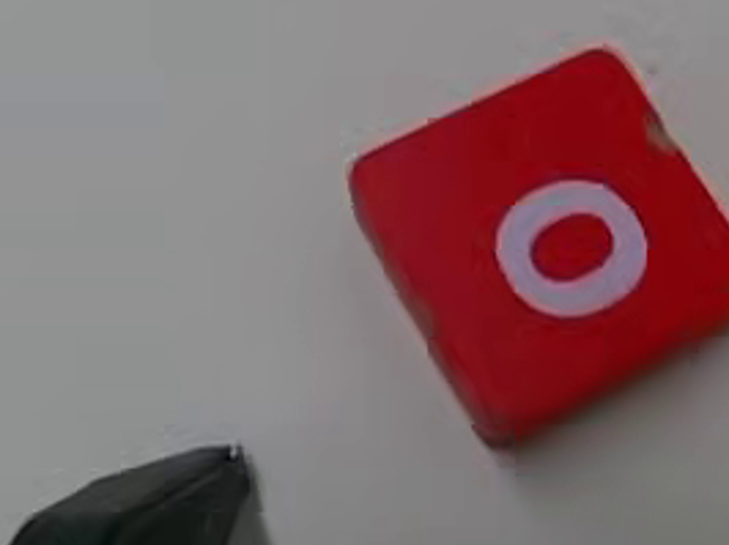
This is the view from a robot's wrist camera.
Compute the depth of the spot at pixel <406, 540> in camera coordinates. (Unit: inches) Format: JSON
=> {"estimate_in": 4.0}
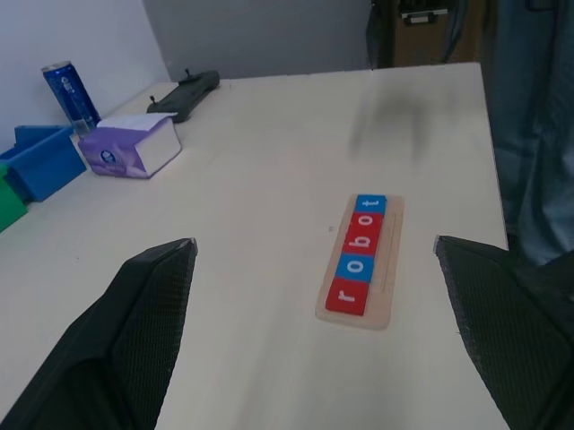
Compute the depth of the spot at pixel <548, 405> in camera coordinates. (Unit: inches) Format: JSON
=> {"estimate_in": 2.4}
